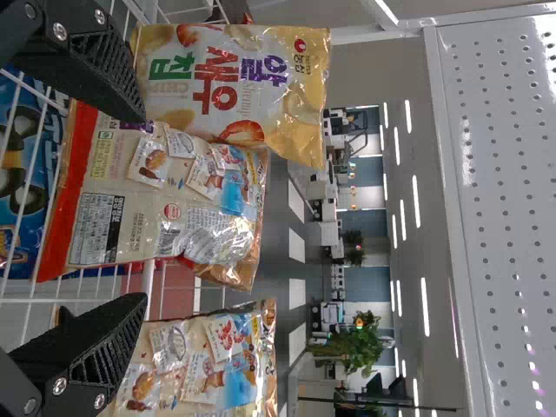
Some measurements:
Along the viewing direction, how far away is the white metal panel? Its depth is about 35.2 centimeters.
What distance separates the surface at 184,367 from the camera? It's about 29.3 centimeters away.
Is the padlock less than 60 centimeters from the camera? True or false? I can't answer that: there isn't a padlock in the photo.
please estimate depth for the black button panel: The camera can't see the black button panel from here.
